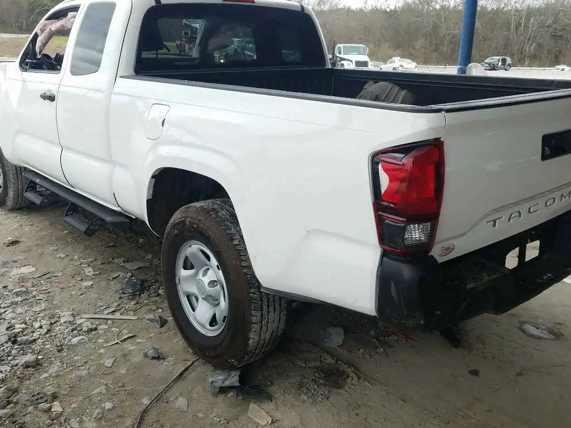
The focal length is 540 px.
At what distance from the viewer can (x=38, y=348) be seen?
3234 mm

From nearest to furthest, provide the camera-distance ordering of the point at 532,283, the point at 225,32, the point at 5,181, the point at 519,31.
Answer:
the point at 532,283
the point at 225,32
the point at 5,181
the point at 519,31

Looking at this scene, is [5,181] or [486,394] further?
[5,181]

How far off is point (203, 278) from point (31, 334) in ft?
4.08

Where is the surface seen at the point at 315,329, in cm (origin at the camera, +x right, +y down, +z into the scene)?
(19, 72, 341)

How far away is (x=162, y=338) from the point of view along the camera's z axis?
336 centimetres

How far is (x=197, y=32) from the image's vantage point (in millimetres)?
3842

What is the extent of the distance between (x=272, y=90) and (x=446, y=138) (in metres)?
0.82

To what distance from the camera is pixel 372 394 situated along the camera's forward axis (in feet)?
9.15

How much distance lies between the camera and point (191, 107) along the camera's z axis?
2.71m

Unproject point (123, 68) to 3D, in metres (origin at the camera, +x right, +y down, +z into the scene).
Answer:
(-0.99, -0.89, 3.36)

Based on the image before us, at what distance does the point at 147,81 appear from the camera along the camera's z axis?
3066mm

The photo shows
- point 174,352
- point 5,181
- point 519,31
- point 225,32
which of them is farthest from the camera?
point 519,31

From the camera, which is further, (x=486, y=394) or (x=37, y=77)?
(x=37, y=77)

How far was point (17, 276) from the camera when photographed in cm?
418

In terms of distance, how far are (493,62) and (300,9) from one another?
39.5m

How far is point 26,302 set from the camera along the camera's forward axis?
3.77 meters

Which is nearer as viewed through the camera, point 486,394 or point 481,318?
point 486,394

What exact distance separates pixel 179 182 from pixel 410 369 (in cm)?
168

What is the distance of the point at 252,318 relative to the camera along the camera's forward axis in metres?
2.62

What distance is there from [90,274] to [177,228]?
1.66m

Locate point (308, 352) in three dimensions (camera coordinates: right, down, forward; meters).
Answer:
(0.14, 0.80, 3.15)

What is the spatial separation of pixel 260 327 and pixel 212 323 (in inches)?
17.4
